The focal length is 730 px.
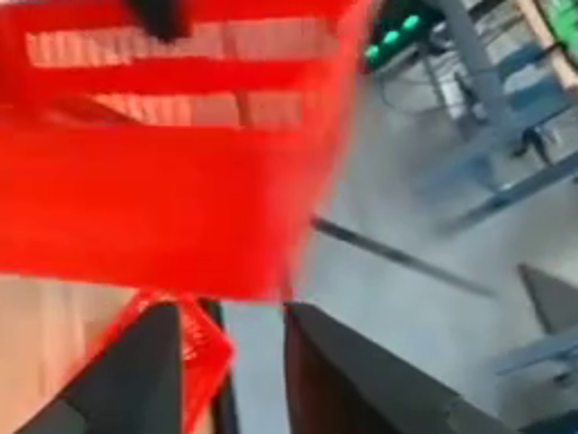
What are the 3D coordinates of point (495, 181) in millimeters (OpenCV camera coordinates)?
(982, -176, 3800)

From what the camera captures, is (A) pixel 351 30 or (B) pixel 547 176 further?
(B) pixel 547 176

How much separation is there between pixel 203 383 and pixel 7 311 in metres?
0.20

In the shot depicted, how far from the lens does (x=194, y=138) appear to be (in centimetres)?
16.4

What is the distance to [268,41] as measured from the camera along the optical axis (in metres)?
0.25

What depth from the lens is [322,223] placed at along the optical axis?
2.71 metres

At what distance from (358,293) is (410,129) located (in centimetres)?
142.8

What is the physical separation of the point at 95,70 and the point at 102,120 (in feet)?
0.06

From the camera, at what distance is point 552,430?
2.79 metres

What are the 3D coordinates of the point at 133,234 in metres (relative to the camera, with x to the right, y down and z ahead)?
(-0.041, 0.005, 0.186)

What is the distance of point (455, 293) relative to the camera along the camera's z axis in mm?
3249

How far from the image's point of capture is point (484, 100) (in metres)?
3.44

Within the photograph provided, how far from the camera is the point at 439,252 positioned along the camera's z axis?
3.35 m

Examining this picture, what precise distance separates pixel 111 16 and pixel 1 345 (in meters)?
0.40

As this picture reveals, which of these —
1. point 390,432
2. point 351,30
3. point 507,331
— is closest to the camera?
point 390,432

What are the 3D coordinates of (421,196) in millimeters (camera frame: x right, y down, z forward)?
(586, -93, 3520)

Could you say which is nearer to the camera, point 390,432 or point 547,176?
point 390,432

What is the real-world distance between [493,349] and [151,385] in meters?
3.32

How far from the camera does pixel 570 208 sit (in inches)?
200.67

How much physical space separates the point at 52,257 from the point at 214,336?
508 mm

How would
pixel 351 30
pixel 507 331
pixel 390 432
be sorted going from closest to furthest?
pixel 390 432 → pixel 351 30 → pixel 507 331

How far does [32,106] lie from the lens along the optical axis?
273 millimetres
